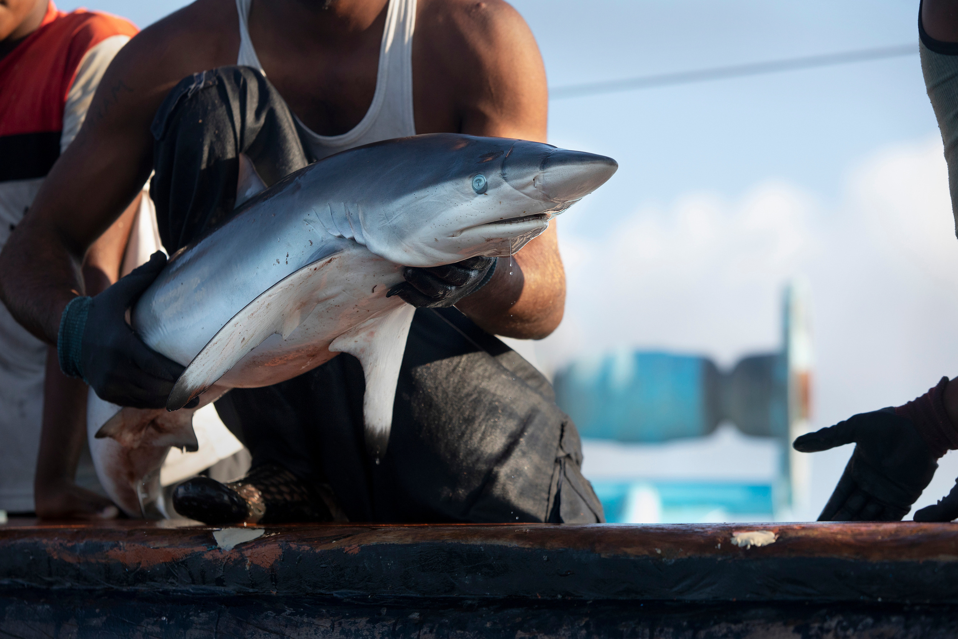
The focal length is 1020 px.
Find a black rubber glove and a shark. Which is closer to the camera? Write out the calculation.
Black rubber glove: at (116, 345), depth ~ 136.7 cm
Shark: at (325, 279), depth ~ 124.2 cm
Comparison: 124.2 < 136.7
Closer: shark
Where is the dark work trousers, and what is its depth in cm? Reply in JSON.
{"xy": [445, 362], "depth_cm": 158.5}
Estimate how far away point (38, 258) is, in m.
1.761
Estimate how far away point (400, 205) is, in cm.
116.7
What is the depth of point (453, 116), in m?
1.830
